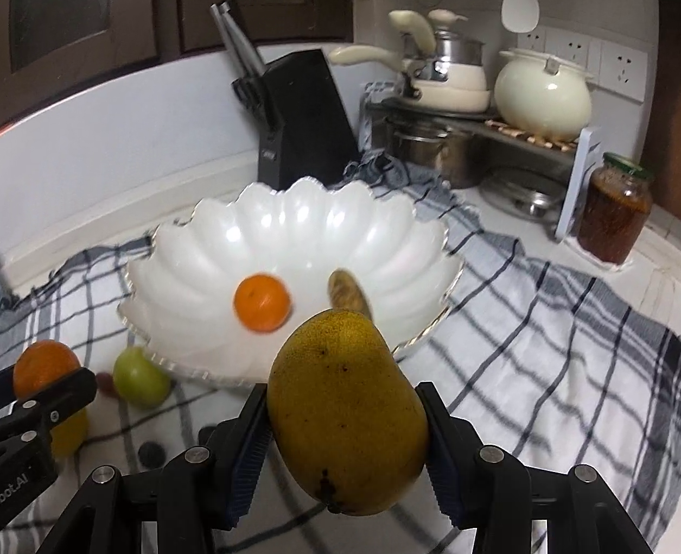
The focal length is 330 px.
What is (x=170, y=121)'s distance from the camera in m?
0.444

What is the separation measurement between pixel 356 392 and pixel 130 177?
0.533 metres

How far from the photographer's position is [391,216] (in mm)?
346

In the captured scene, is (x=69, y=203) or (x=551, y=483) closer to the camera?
(x=551, y=483)

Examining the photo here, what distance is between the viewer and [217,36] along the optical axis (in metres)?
0.453

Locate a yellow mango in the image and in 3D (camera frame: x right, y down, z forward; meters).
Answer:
[347, 415], at (0.002, 0.037, 0.086)

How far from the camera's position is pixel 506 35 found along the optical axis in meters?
0.461

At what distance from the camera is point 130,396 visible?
0.202 meters

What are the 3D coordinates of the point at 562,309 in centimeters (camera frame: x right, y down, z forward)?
(22.5, 2.9, 28.5)

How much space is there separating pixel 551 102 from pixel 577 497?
48.5 centimetres

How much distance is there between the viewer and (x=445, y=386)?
0.234m

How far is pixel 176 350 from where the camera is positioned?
0.232 metres

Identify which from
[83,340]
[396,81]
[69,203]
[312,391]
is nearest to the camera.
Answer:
[312,391]

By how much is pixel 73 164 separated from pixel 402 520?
1.954ft

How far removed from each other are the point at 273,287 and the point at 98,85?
0.438 metres

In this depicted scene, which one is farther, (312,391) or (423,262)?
(423,262)

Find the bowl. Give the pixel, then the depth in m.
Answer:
(208,249), 0.343 m

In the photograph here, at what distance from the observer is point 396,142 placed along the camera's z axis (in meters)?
0.539

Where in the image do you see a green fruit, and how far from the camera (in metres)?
(141, 377), 0.204 metres

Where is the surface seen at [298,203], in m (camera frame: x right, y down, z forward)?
(-0.048, -0.085, 0.382)
